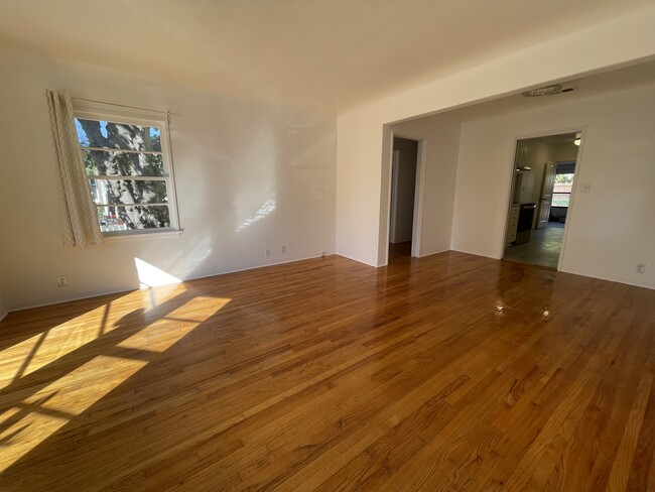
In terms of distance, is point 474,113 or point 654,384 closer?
point 654,384

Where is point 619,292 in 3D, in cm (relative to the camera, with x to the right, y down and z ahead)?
(373, 60, 342)

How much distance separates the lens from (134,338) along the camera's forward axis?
7.89 feet

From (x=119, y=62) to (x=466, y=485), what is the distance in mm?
4462

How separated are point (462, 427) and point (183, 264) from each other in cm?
371

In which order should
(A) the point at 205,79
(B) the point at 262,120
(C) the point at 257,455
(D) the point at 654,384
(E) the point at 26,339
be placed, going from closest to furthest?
(C) the point at 257,455 → (D) the point at 654,384 → (E) the point at 26,339 → (A) the point at 205,79 → (B) the point at 262,120

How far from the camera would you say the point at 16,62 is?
2.61m

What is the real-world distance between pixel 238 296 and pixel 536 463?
295 cm

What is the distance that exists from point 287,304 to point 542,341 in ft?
8.13

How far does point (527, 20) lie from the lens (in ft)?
6.75

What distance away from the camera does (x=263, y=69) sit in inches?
117

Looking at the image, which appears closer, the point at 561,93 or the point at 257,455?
the point at 257,455

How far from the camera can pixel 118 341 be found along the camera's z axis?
2.36 meters

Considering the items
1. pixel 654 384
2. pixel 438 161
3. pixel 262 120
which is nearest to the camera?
pixel 654 384

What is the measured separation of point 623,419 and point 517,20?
9.24 feet

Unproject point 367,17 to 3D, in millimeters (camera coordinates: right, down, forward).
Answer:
(308, -1766, 2066)

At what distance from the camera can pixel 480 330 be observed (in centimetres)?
253

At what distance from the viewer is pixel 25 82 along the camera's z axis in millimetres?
2670

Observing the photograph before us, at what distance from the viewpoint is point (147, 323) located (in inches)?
105

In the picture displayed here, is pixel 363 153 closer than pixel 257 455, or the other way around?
pixel 257 455

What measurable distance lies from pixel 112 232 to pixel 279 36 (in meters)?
3.03

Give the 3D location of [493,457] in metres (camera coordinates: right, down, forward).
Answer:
(0.84, 1.07, 1.35)

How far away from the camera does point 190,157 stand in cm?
362
